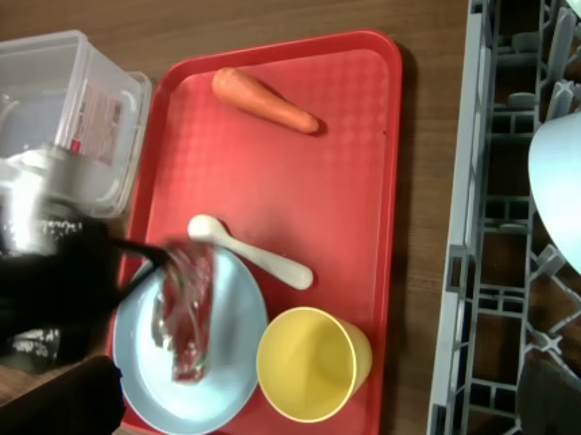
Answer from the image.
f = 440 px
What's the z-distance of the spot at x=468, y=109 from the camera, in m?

0.276 m

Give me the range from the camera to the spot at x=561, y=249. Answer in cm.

23.1 cm

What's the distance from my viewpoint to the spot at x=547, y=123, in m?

0.259 m

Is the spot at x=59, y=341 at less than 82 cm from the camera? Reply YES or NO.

YES

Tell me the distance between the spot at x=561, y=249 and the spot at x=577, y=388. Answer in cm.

18.7 cm

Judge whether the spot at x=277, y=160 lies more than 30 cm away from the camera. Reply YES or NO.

YES

